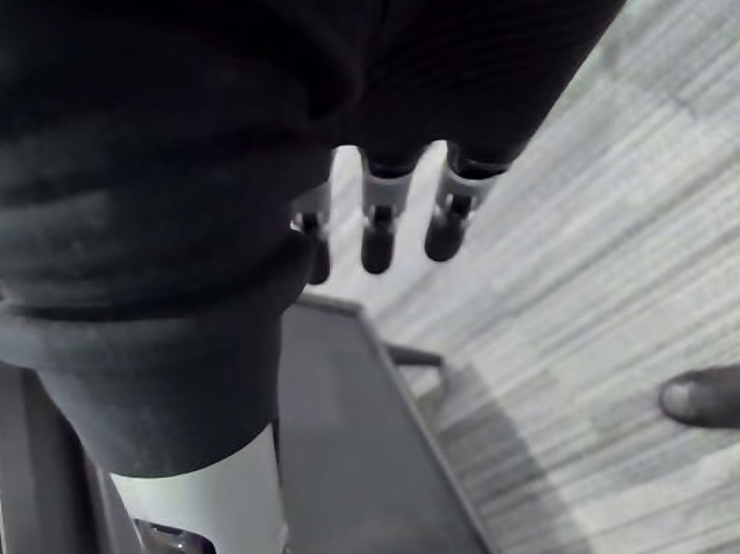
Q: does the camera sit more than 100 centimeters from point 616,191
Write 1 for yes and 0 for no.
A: 0
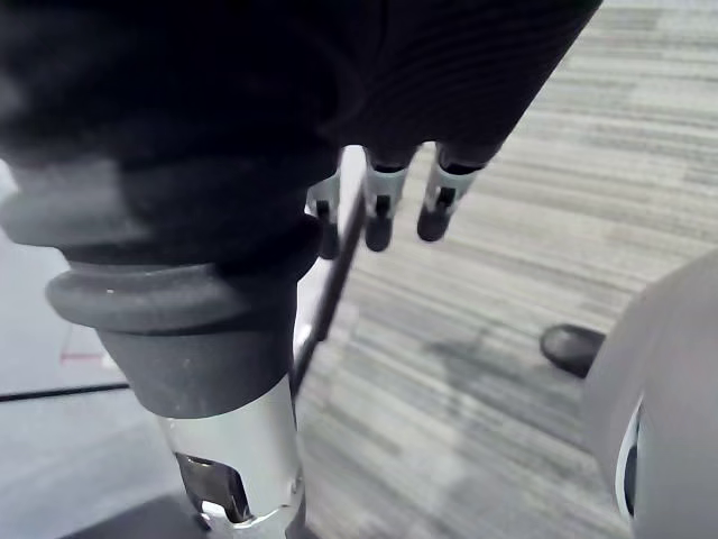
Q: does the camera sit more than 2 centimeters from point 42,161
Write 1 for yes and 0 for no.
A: 1
